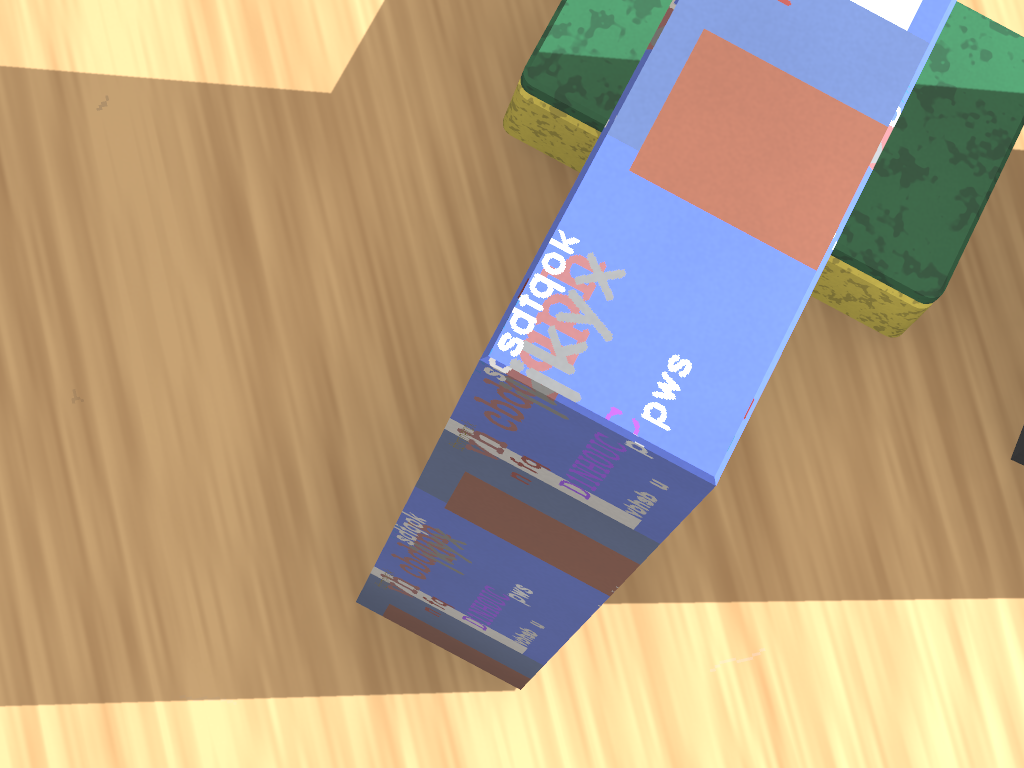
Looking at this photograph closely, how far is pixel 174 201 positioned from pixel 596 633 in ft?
0.396

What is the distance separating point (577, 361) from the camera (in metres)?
0.372

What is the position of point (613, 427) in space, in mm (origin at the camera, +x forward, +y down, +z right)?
(371, 6, 14)

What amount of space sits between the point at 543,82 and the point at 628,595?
0.103 m

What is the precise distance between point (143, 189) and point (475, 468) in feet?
0.517

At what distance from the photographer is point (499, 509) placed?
43.0 centimetres

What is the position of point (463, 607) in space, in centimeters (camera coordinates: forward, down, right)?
(49.5, 4.1, -0.9)

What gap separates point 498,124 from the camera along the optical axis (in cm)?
56.4

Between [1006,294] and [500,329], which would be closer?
[500,329]

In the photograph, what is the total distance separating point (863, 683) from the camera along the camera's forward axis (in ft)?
1.784

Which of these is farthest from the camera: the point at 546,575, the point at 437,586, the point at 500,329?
the point at 437,586

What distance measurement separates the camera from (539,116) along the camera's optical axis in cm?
54.7

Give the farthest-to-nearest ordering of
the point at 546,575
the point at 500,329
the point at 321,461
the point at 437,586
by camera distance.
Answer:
the point at 321,461
the point at 437,586
the point at 546,575
the point at 500,329

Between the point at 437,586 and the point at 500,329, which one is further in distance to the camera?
the point at 437,586

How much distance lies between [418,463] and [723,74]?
173 millimetres

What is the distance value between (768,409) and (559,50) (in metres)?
0.085

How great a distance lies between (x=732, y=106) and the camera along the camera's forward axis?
1.266 ft

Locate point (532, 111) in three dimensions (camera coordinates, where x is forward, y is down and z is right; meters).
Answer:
(0.546, -0.054, 0.004)

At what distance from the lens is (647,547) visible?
16.17 inches

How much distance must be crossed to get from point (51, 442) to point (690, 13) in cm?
19.4

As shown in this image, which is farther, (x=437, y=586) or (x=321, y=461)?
(x=321, y=461)

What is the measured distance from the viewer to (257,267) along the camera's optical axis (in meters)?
0.548

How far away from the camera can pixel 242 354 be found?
1.779 feet
